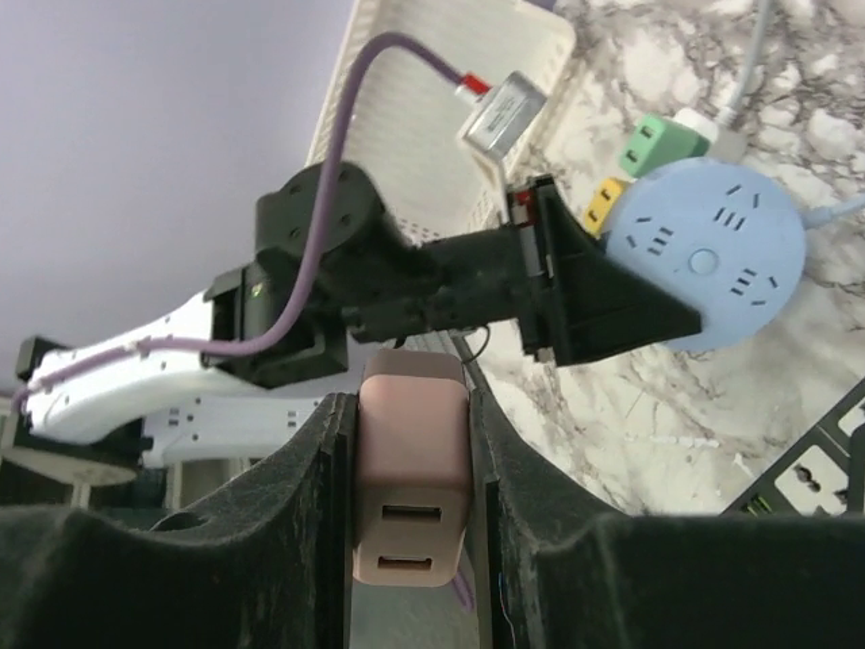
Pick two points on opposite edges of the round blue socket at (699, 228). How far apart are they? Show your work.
True span: about 10.8 cm
Edges: (658, 168), (765, 324)
Apparent span = sqrt((765 - 658)^2 + (324 - 168)^2) = 189 px
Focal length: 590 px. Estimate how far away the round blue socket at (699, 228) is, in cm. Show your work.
Depth = focal length * true span / apparent span = 590 * 10.8 / 189 = 33.7 cm
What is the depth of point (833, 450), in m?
0.308
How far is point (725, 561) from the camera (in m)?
0.032
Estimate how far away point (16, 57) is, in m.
0.566
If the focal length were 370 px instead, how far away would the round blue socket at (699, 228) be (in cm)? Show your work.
Depth = focal length * true span / apparent span = 370 * 10.8 / 189 = 21.1 cm
